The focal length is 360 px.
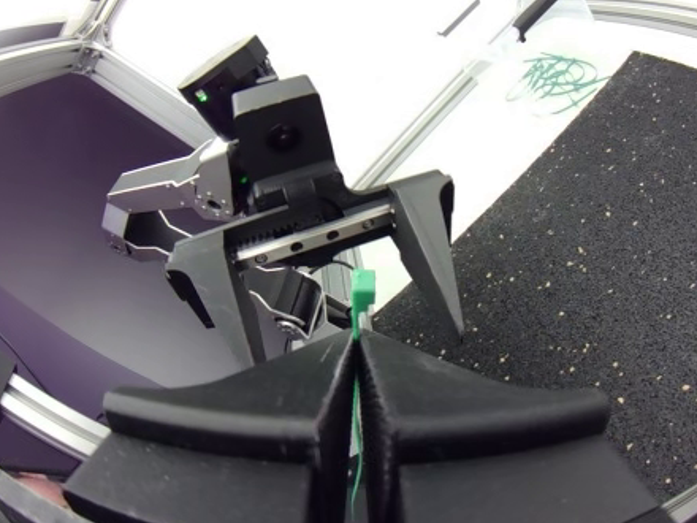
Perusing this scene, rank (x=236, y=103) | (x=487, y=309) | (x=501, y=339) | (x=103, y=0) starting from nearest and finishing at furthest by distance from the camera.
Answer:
(x=236, y=103) < (x=501, y=339) < (x=487, y=309) < (x=103, y=0)

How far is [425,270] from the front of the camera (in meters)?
0.155

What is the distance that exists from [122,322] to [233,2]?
4.118 feet

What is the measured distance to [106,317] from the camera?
1218mm

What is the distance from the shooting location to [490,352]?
35.3 cm

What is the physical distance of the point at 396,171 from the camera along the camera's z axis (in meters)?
0.784

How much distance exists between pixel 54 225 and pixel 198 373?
2.994ft

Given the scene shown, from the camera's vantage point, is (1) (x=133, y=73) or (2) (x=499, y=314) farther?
(1) (x=133, y=73)

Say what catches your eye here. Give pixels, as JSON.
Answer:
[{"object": "transparent bin", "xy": [534, 54]}]

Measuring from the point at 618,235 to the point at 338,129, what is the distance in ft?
2.042

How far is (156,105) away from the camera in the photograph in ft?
2.109

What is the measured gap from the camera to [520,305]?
0.352m

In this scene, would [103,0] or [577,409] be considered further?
[103,0]

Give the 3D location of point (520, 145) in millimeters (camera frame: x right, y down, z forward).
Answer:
(260, -175, 482)

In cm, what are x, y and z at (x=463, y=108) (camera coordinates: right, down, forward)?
(24.0, -31.9, 67.9)

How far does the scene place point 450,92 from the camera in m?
0.698

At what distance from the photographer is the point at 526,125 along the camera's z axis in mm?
488

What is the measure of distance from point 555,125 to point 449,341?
0.341 metres
